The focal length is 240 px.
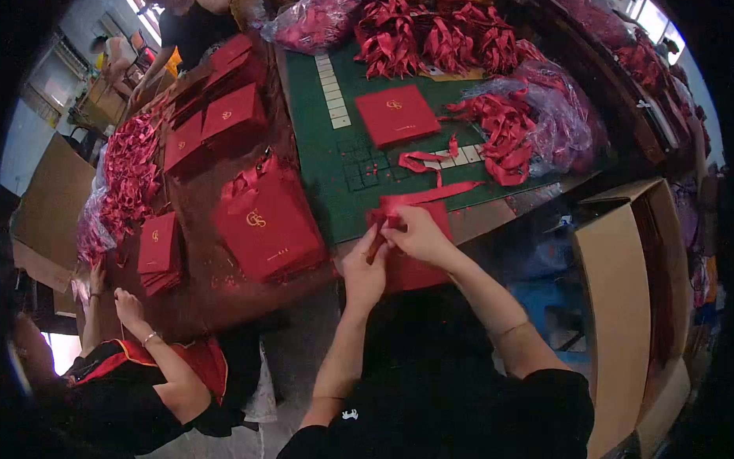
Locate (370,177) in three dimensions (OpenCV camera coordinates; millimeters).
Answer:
(6, -96, 440)

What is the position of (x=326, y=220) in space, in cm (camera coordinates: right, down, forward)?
(-7.3, -1.7, 43.1)

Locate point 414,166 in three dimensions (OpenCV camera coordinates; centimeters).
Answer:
(8.9, -11.8, 43.3)

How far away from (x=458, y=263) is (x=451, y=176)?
0.186 metres

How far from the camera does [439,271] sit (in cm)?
36.5

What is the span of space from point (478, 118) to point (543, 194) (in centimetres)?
21.8

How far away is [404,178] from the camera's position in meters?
0.436

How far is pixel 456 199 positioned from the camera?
416mm

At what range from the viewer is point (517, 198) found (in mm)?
409

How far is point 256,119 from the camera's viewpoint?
19.53 inches

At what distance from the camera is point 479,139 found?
444mm

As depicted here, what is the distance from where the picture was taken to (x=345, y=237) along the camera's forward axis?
42.3 centimetres

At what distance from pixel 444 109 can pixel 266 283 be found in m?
0.515

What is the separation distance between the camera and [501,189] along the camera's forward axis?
0.412 metres

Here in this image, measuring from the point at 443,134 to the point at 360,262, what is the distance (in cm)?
31.0

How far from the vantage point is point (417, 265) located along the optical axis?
0.366m
